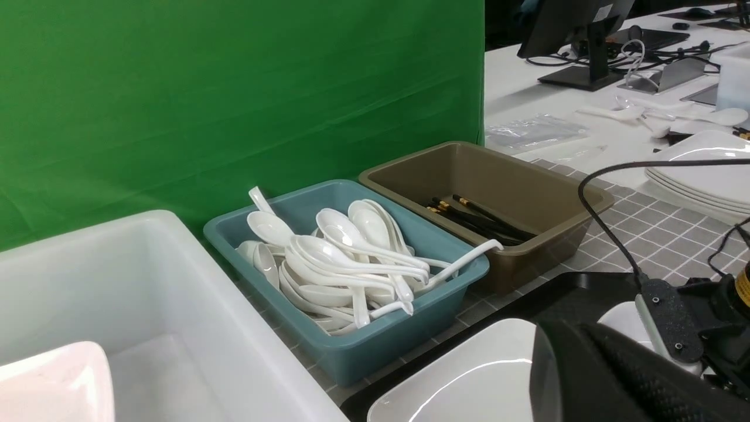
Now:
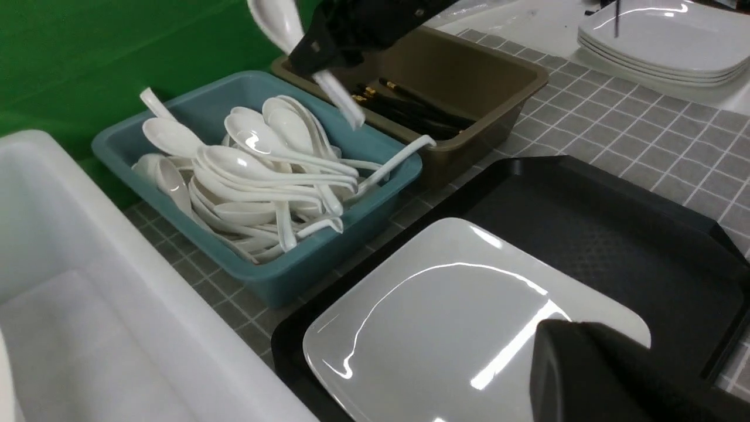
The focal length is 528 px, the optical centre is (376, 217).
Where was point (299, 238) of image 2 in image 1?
[372, 317]
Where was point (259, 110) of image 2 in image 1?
[345, 212]
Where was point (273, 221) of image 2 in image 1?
[349, 304]
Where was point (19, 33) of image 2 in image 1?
[166, 134]
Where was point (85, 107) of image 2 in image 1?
[204, 197]
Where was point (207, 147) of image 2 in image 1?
[299, 236]
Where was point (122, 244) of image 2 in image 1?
[226, 300]
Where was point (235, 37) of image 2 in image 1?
[332, 150]
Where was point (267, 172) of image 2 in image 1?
[348, 260]
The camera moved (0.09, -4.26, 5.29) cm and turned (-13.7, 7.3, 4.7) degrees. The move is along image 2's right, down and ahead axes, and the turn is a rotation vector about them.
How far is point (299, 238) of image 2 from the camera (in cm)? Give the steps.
Same point in image 1: (372, 317)
Lens distortion: small
Corrected for the turn = (372, 317) rotated by (13.7, -7.3, -4.7) degrees = (308, 193)
Disparity in y = 193 − 238 = -45 px
Pixels from centre = 193 − 217 = -24 px
Depth = (focal length × move down − pixels from centre × move ahead) / disparity = (528 × (-4.26) − (-24) × 5.29) / (-45) = (-2249.28 − (-126.96)) / (-45) = -2122.32 / (-45) = 47.2 cm
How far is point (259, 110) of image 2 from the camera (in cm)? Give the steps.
Same point in image 1: (345, 212)
Lens distortion: small
Corrected for the turn = (345, 212) rotated by (13.7, -7.3, -4.7) degrees = (269, 87)
Disparity in y = 87 − 110 = -23 px
Pixels from centre = 87 − 217 = -130 px
Depth = (focal length × move down − pixels from centre × move ahead) / disparity = (528 × (-4.26) − (-130) × 5.29) / (-23) = (-2249.28 − (-687.7)) / (-23) = -1561.58 / (-23) = 67.9 cm
